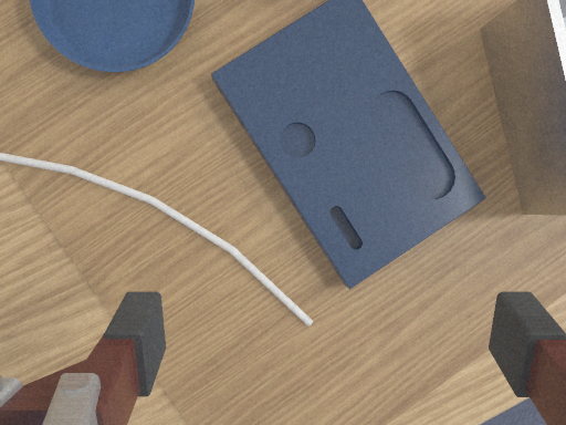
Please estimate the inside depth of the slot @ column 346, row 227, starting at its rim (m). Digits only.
0.007

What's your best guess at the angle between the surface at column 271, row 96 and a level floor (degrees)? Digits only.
0

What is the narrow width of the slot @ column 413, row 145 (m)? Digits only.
0.025

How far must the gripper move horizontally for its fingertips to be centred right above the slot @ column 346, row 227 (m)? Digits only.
0.040

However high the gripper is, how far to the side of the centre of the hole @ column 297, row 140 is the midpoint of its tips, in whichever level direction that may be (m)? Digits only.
0.066

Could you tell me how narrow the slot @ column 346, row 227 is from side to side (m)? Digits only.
0.007

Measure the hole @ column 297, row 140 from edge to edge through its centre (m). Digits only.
0.019

